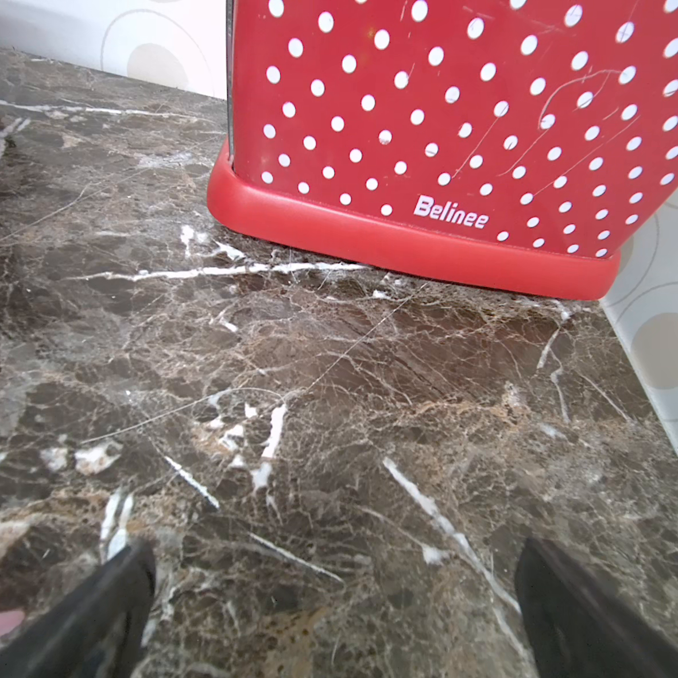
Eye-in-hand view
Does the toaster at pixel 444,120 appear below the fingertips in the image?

no

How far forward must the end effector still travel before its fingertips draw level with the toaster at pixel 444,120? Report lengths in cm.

14.7cm

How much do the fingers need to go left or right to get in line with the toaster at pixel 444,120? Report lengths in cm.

5.0cm right

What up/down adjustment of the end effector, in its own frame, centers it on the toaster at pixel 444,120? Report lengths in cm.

9.4cm up

